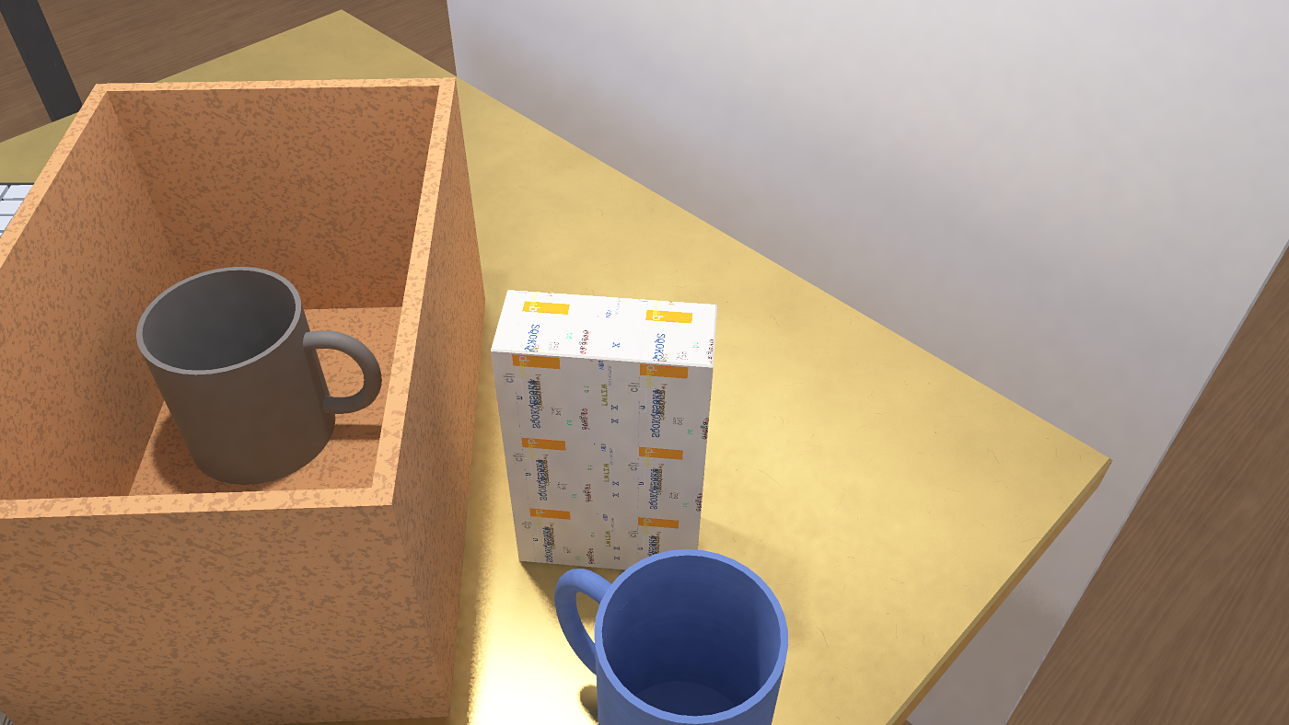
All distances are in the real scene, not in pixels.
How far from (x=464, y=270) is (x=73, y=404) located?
0.704 feet

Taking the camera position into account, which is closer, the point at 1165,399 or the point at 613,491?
the point at 613,491

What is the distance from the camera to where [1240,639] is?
1.269 m

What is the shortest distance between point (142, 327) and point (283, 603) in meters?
0.212

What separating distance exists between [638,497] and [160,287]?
1.116 ft

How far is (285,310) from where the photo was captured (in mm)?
591

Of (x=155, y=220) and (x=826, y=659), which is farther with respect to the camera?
(x=155, y=220)

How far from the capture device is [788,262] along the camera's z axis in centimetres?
92.4

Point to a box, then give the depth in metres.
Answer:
(603, 424), 0.467 metres

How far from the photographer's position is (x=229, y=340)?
0.610 m

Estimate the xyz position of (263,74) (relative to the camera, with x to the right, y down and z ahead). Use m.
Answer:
(-0.338, -0.256, 0.907)

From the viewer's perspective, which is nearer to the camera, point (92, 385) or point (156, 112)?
point (92, 385)

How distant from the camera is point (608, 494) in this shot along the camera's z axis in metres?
0.504

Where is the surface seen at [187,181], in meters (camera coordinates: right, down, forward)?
(-0.274, -0.108, 0.611)

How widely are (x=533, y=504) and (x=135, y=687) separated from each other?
196mm

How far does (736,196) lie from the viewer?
928 mm

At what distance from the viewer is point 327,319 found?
2.238 feet

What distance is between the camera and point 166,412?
24.52 inches
